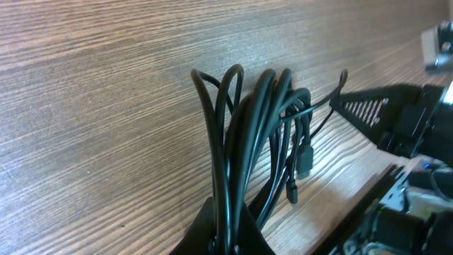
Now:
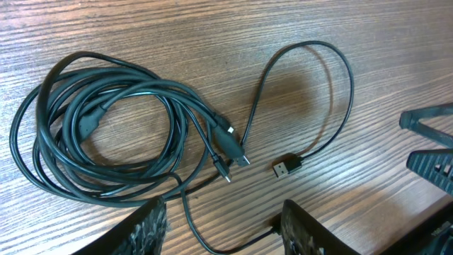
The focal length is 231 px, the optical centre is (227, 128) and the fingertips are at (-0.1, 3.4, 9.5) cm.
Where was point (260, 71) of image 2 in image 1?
[171, 92]
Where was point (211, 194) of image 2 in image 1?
[139, 219]
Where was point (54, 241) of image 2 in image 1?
out of view
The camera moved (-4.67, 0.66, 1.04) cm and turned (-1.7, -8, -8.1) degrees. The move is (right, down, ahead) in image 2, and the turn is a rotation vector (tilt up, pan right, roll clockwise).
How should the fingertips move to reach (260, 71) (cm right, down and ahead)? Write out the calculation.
Match in image 1: (171, 92)
Lens distortion: small
Corrected for the turn = (171, 92) rotated by (1.7, 8, 8.1) degrees = (210, 81)
Disparity in x = 210 − 260 = -50 px
Pixels from centre = 210 − 227 = -17 px
Depth = (focal length × move right − pixels from centre × move ahead) / disparity = (231 × (-4.67) − (-17) × 1.04) / (-50) = (-1078.77 − (-17.68)) / (-50) = -1061.09 / (-50) = 21.2 cm
Right of the camera = (x − centre x) × depth / focal length = (260 − 227) × 21.2 / 231 = 3.0 cm
Down from the camera = (y − centre y) × depth / focal length = (71 − 128) × 21.2 / 231 = -5.2 cm
Offset = (right, down, depth) − fingertips = (3.0, -5.2, 21.2) − (-0.1, 3.4, 9.5) = (3.1, -8.6, 11.7) cm
Would the fingertips close on that exact spot? no
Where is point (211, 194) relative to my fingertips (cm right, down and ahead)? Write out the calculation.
Match in image 1: (139, 219)
Lens distortion: small
Corrected for the turn = (139, 219) rotated by (1.7, 8, 8.1) degrees = (164, 197)
Disparity in x = 164 − 211 = -47 px
Pixels from centre = 164 − 227 = -63 px
Depth = (focal length × move right − pixels from centre × move ahead) / disparity = (231 × (-4.67) − (-63) × 1.04) / (-47) = (-1078.77 − (-65.52)) / (-47) = -1013.25 / (-47) = 21.6 cm
Right of the camera = (x − centre x) × depth / focal length = (211 − 227) × 21.6 / 231 = -1.5 cm
Down from the camera = (y − centre y) × depth / focal length = (194 − 128) × 21.6 / 231 = 6.2 cm
Offset = (right, down, depth) − fingertips = (-1.5, 6.2, 21.6) − (-0.1, 3.4, 9.5) = (-1.4, 2.8, 12.1) cm
Would the fingertips close on that exact spot? no
